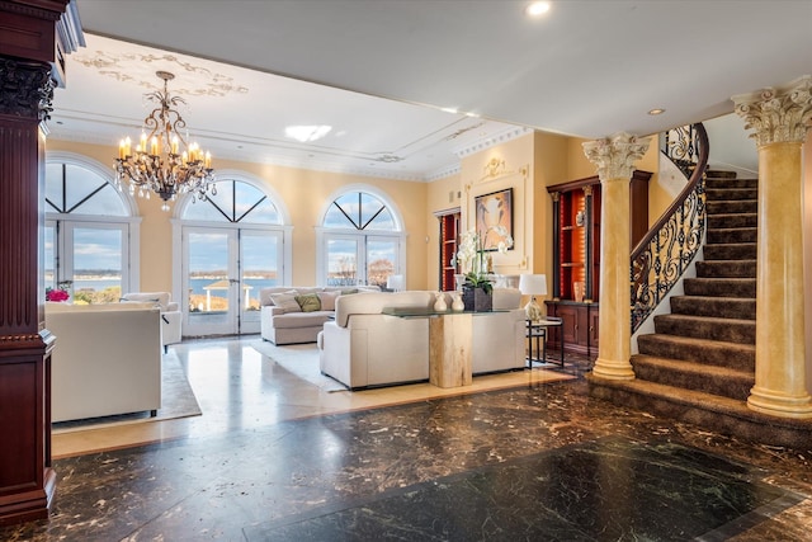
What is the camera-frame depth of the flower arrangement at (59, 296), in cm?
484.6
